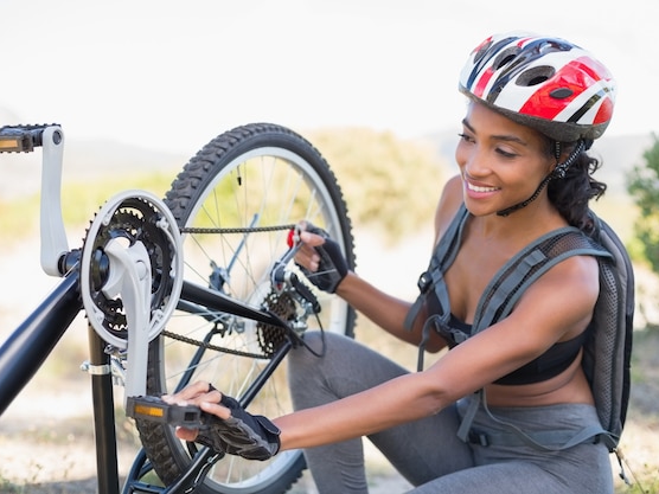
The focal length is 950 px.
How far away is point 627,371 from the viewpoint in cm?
249

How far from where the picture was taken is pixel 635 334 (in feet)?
19.6

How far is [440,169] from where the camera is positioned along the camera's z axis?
28.5 feet

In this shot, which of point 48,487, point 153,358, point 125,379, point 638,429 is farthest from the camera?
point 638,429

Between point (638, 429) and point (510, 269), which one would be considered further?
point (638, 429)

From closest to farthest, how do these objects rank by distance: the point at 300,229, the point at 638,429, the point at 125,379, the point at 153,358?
the point at 125,379 → the point at 153,358 → the point at 300,229 → the point at 638,429

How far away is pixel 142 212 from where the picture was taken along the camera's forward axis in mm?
1879

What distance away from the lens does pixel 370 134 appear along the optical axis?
8.18 metres

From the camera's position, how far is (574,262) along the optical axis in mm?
2281

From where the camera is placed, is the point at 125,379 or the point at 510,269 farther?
the point at 510,269

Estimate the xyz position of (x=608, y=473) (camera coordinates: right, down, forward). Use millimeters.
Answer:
(708, 575, 2409)

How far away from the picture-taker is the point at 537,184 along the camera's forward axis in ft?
7.61

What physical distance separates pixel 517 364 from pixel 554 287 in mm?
205

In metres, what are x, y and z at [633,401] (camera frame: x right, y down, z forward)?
(1.47, 0.75, 4.60)

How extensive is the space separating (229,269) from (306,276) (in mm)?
273

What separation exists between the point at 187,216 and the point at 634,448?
7.87 feet

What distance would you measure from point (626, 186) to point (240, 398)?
364 cm

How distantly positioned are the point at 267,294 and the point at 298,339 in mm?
150

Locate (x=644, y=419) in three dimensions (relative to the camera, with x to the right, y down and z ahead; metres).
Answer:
(1.41, 0.78, 4.25)

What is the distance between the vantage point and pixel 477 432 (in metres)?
2.58

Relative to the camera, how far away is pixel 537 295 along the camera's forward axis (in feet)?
7.20

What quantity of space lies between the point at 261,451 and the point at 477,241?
3.56ft

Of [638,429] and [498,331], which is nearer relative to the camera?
[498,331]
